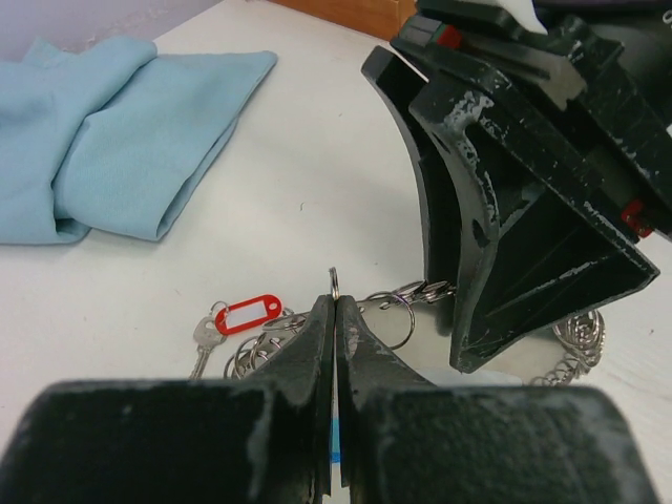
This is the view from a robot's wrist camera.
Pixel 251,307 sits 30 centimetres from the camera.
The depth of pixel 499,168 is 11 centimetres.
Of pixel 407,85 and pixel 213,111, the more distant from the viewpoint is pixel 213,111.
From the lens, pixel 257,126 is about 42 centimetres away.
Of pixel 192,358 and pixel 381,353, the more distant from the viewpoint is pixel 192,358.
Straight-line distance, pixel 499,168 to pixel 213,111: 37 centimetres.
